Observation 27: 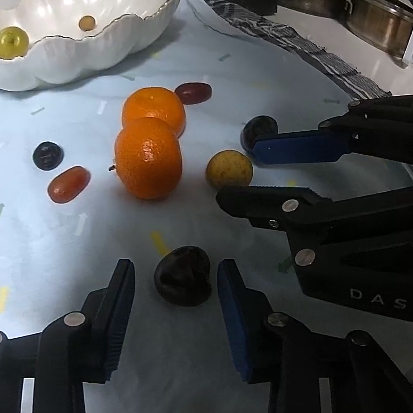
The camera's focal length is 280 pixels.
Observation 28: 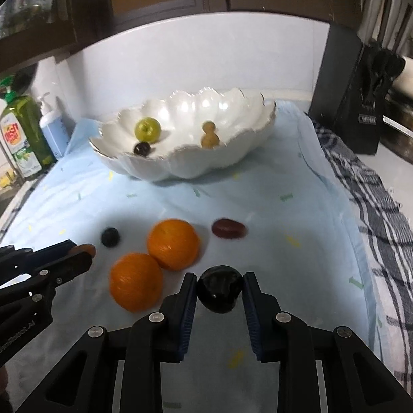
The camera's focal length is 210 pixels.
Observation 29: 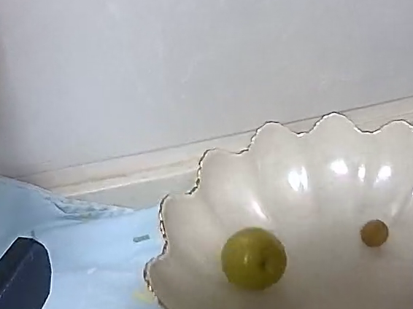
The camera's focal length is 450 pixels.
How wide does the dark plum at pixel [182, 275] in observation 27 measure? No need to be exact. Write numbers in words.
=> Twenty-six millimetres.
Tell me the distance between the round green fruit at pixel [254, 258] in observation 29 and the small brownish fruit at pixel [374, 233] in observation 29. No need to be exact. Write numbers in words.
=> One hundred eight millimetres.
